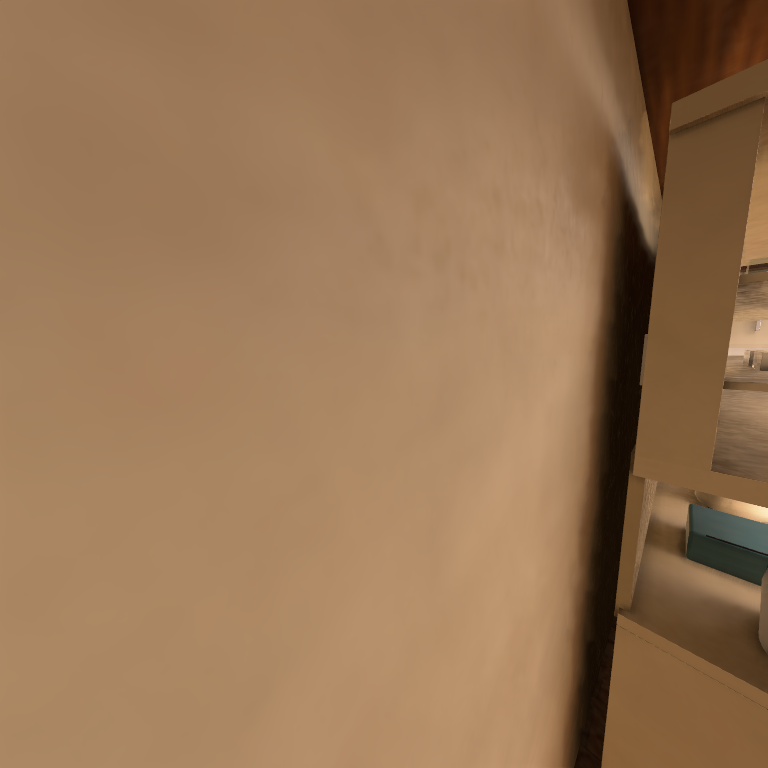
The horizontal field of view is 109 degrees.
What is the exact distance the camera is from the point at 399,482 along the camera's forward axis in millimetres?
260

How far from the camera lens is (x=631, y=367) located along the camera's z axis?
1.344 meters

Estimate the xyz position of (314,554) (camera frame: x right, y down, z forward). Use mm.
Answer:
(-51, 126, 203)

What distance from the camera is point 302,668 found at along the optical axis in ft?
0.672

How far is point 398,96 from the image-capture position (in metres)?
0.220

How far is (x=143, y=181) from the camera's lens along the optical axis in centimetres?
12.5

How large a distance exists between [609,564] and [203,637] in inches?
77.32

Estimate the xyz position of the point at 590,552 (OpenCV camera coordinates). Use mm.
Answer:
(757, 618, 1006)

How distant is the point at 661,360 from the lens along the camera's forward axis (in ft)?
2.369

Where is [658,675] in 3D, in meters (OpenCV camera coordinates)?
(0.791, 0.840, 0.791)

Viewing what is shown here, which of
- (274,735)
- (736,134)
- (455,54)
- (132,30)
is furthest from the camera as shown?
(736,134)

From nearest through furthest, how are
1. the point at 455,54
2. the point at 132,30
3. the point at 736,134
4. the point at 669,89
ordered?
the point at 132,30, the point at 455,54, the point at 736,134, the point at 669,89

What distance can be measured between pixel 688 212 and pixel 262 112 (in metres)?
0.986

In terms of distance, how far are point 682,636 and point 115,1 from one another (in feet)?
4.779

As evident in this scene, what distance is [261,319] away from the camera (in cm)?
16.4

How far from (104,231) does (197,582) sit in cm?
18.0

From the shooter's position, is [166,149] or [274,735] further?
[274,735]

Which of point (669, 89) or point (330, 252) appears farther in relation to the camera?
point (669, 89)

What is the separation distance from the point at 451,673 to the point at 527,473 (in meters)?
0.307

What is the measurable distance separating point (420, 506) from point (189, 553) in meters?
0.202

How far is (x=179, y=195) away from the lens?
134mm

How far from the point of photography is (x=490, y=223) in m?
0.332

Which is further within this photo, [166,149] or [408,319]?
[408,319]
